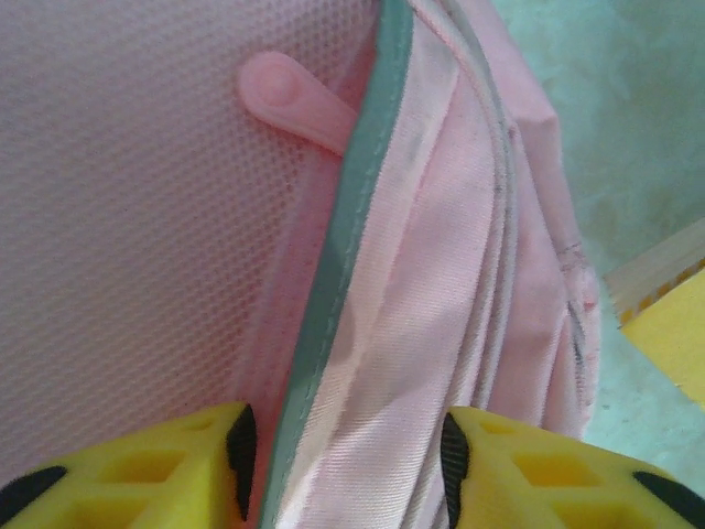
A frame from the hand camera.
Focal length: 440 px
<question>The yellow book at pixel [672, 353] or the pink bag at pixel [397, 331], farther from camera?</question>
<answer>The yellow book</answer>
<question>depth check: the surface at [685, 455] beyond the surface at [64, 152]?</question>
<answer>Yep</answer>
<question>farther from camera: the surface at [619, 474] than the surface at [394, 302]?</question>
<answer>Nope</answer>
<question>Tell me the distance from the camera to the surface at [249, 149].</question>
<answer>7.9 cm</answer>
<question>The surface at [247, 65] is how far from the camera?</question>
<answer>7.6 cm</answer>
